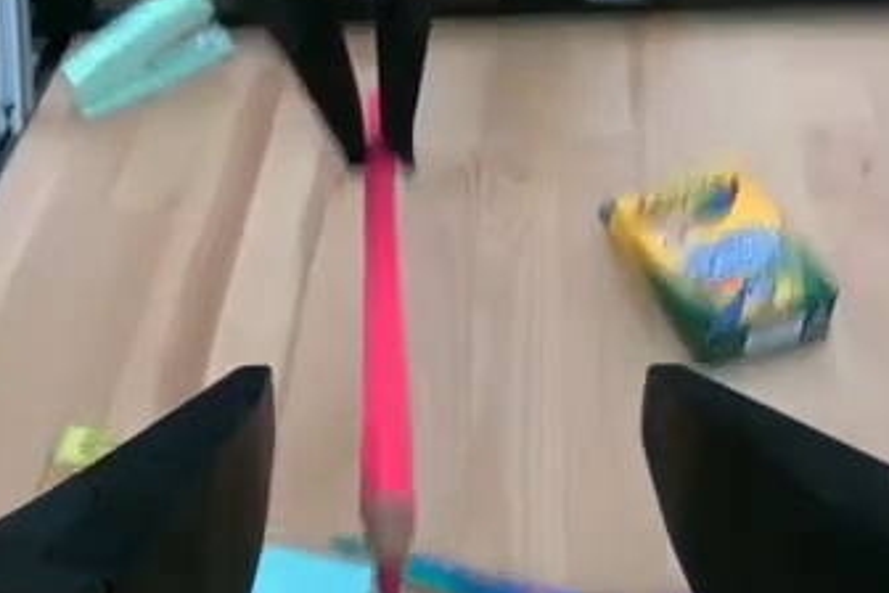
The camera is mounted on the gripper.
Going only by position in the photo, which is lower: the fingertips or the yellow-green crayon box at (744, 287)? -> The fingertips.
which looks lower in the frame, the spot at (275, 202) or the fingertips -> The fingertips.
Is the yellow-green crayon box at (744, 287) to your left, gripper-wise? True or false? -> False.
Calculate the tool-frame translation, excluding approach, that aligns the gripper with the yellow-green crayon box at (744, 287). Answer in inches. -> Right by 6.6 in and down by 4.1 in.
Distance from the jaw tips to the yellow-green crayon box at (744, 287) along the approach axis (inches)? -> 11.3 in.
